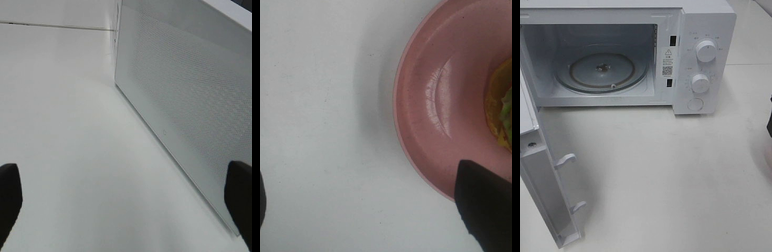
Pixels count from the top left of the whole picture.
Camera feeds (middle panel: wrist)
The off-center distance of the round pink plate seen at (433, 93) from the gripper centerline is 79 millimetres to the right.
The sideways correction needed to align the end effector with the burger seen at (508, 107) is 121 millimetres to the right.
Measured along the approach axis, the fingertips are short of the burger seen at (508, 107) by 91 millimetres.
